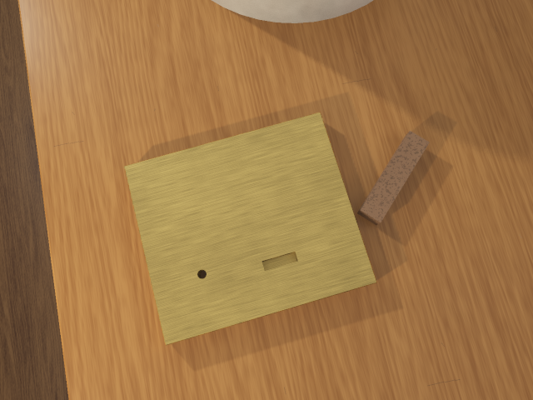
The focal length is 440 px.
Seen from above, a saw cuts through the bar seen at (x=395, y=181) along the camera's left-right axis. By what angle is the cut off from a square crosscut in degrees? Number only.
36
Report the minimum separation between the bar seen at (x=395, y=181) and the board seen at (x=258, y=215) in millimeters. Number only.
5
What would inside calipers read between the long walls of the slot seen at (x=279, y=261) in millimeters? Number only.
7
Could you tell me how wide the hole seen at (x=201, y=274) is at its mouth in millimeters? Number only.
7
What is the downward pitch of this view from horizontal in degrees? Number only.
78
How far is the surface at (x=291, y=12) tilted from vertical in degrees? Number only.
1
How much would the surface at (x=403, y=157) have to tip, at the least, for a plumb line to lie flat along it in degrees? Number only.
90
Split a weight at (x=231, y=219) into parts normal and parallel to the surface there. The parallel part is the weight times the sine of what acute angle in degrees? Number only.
0
